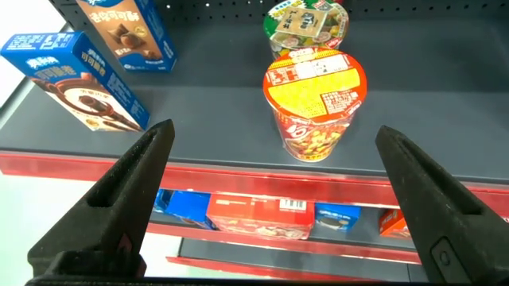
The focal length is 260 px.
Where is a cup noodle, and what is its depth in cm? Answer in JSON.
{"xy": [315, 84], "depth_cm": 23.8}
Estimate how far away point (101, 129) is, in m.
0.379
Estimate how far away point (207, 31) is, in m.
0.481
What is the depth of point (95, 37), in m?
0.514
